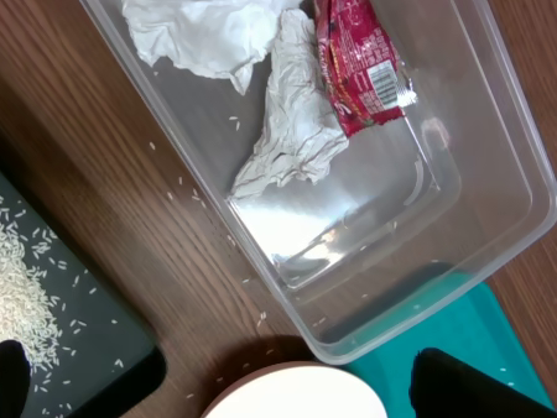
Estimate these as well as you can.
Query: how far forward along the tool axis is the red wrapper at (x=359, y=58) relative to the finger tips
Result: Approx. 23.1 cm.
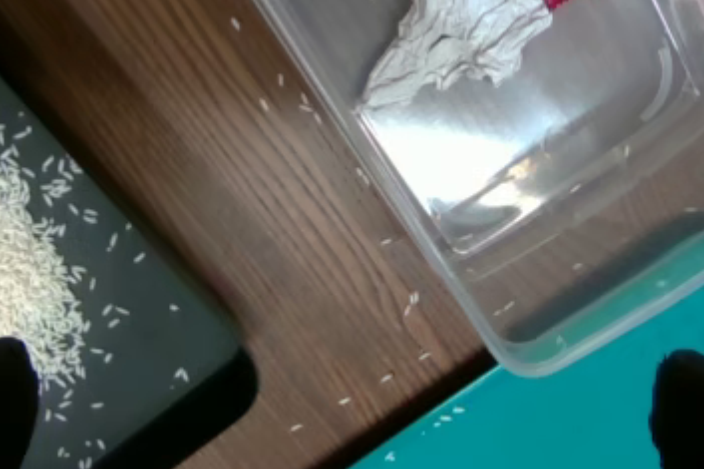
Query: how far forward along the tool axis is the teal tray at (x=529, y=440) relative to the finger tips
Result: Approx. 19.1 cm.
